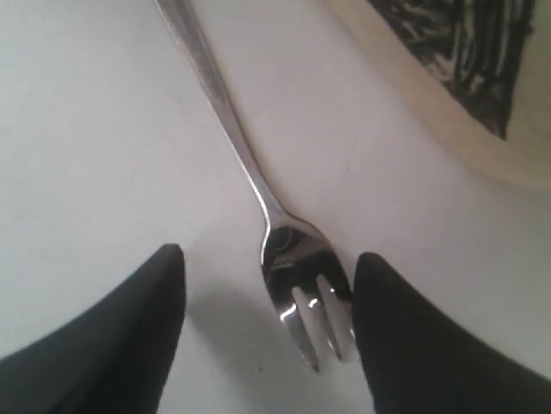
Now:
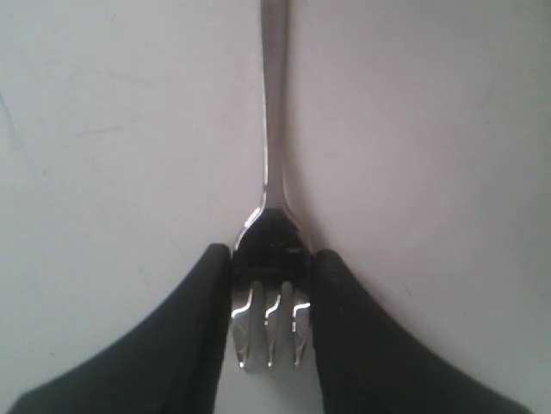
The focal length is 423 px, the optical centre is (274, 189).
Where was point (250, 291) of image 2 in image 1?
moved
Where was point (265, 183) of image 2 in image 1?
moved
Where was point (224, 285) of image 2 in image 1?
on the gripper
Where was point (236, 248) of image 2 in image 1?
moved
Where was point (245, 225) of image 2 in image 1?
moved
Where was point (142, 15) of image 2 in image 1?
[23, 122]
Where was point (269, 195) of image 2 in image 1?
moved
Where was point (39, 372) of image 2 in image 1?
out of view
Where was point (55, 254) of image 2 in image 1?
out of view
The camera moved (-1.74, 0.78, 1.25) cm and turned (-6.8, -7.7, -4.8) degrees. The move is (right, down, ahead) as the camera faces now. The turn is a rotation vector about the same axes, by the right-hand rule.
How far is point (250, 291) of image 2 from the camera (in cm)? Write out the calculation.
Match in image 1: it moved, so can't triangulate
Depth by eye ≈ 11.4 cm
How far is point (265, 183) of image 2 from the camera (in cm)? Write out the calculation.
Match in image 1: it moved, so can't triangulate
Depth by eye ≈ 11.9 cm
